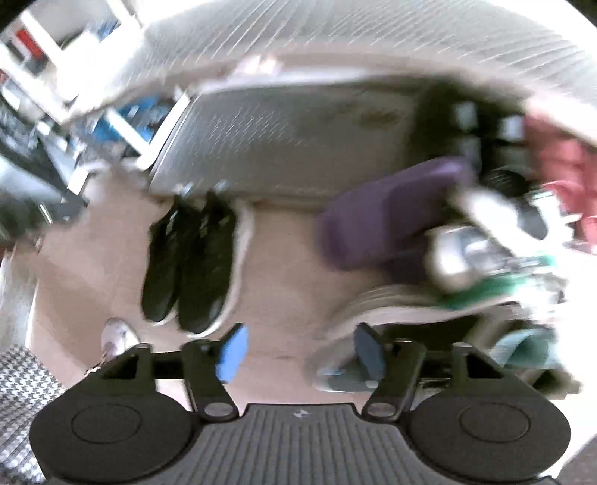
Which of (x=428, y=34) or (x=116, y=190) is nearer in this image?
(x=428, y=34)

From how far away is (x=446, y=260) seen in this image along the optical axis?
255 mm

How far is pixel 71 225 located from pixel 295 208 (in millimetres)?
753

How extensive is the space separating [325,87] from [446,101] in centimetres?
28.0

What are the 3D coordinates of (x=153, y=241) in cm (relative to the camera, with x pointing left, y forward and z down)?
(26.9, 44.7, -3.0)

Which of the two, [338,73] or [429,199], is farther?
[338,73]

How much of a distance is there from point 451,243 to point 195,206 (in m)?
0.405

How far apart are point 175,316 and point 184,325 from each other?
2.53 inches

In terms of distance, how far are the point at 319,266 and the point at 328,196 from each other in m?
0.119

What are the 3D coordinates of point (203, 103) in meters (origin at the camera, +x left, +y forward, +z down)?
(0.259, 0.606, -0.401)

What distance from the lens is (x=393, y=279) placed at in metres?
0.414

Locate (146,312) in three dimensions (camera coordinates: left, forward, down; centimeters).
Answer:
(29.7, 45.8, 10.3)

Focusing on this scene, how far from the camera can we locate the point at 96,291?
0.549 meters

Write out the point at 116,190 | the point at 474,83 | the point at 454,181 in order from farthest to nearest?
the point at 116,190, the point at 454,181, the point at 474,83

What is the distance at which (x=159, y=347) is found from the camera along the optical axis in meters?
0.469

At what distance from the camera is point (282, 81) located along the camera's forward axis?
55.8 centimetres

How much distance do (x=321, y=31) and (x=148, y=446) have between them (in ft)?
1.039

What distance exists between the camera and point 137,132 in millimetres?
529

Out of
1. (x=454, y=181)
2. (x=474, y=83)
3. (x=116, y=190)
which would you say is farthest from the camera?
(x=116, y=190)

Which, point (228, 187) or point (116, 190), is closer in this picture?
point (228, 187)

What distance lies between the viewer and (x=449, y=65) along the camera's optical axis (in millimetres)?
168

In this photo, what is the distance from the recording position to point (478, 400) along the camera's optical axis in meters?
0.051

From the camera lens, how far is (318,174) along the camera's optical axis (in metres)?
0.463
